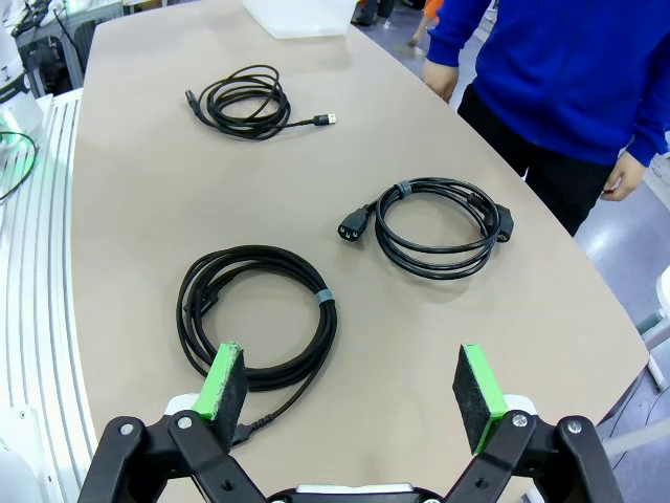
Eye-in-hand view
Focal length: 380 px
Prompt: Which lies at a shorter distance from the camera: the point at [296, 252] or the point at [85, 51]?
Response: point at [296, 252]

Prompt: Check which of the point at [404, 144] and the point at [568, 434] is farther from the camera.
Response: point at [404, 144]

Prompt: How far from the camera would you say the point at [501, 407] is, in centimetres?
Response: 9.5

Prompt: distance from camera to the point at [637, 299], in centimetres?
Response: 160.9

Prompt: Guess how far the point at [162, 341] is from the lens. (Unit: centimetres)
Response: 31.0

